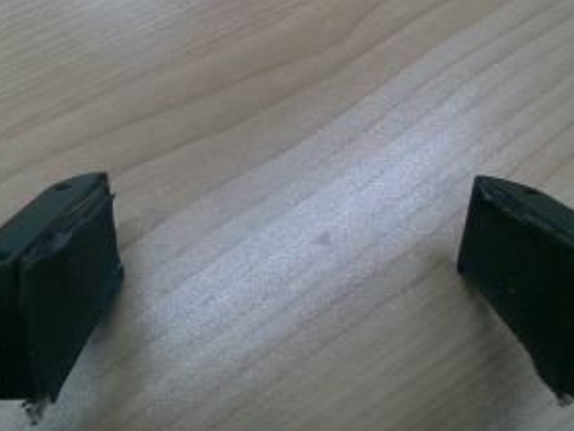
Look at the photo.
point (83, 226) depth from viewpoint (centimeters): 7.5
point (437, 103) vs point (398, 296) nearer: point (398, 296)
point (333, 380) depth from viewpoint (centimeters): 9.8
distance point (398, 296) to point (58, 280) (centimeters): 7.3
